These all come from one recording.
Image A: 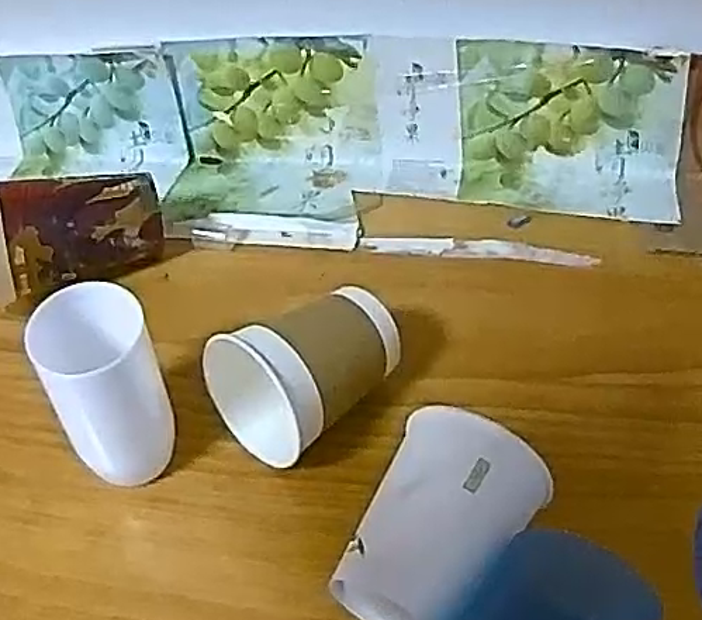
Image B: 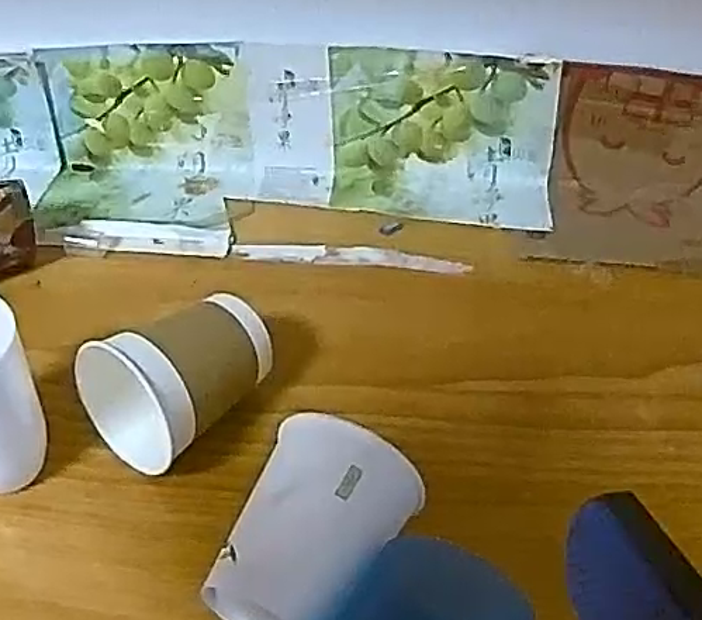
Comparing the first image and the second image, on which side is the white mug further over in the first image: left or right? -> right
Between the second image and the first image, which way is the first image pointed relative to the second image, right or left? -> left
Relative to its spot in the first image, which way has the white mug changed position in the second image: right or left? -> left
